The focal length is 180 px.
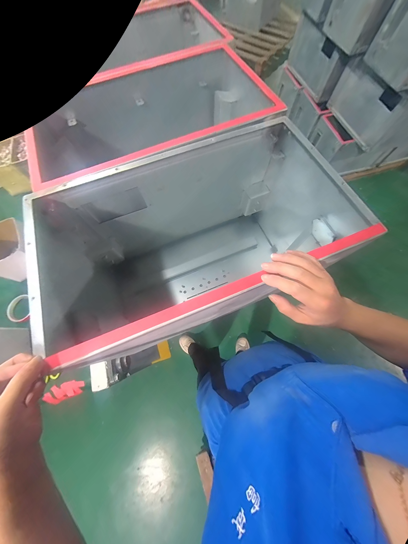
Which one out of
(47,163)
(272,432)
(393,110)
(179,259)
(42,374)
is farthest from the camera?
(393,110)

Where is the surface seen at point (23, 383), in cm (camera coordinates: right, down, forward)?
(-20.1, 12.4, 19.7)

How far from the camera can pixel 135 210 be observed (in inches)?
17.32

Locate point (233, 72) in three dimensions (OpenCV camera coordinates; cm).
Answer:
(8.2, -55.9, 49.7)

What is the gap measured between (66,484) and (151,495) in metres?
0.451

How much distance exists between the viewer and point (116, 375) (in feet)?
1.624

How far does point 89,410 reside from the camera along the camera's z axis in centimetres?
99.1

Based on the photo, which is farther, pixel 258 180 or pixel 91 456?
pixel 91 456

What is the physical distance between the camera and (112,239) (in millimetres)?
485

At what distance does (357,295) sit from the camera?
67.65 inches

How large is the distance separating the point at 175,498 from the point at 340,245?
4.851ft

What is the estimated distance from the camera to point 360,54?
97.7 centimetres

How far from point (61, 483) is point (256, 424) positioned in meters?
1.193

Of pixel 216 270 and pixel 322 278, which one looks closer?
pixel 322 278

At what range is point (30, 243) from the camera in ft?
0.925

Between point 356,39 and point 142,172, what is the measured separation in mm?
1533

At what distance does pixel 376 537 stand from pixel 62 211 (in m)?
0.553

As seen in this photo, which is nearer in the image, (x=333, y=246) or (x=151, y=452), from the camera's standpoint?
(x=333, y=246)

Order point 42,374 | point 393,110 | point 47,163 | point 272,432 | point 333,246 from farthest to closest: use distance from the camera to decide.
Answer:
point 393,110
point 47,163
point 333,246
point 42,374
point 272,432

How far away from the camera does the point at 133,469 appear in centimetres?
99.8

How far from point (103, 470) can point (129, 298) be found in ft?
3.449

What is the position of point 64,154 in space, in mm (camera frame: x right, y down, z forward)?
(-387, -327, 494)

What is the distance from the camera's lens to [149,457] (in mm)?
1036
